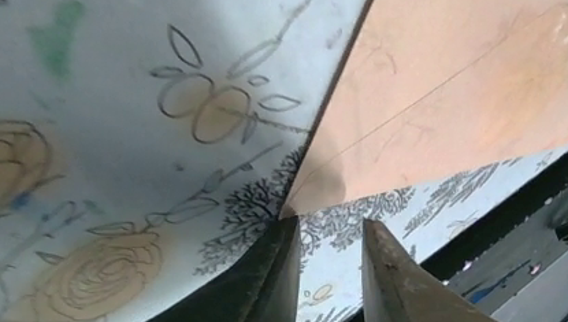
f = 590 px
estimated depth of the spot at pixel (123, 40): 0.087 m
the spot at pixel (89, 166) z distance from camera: 0.100 m
the spot at pixel (394, 4) z distance from camera: 0.116 m
camera range to the spot at pixel (193, 22): 0.092 m
nearest to cam (the spot at pixel (281, 50)|the spot at pixel (219, 213)): The spot at pixel (281, 50)
the spot at pixel (389, 19) depth value: 0.118 m
